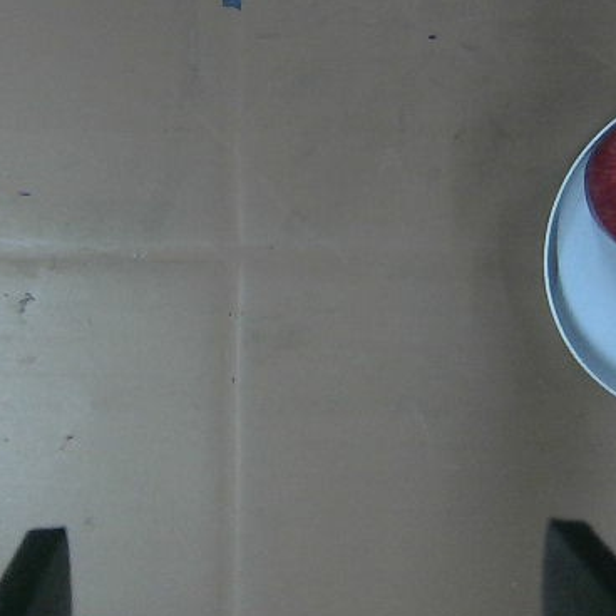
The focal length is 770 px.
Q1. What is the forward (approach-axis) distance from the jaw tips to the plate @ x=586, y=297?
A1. 26.7 cm

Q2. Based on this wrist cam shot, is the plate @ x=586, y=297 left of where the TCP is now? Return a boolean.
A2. false

